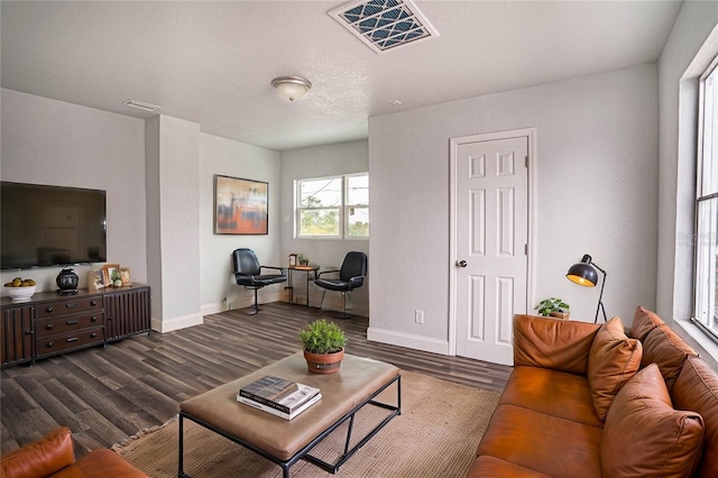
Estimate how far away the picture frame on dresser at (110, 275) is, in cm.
419.5
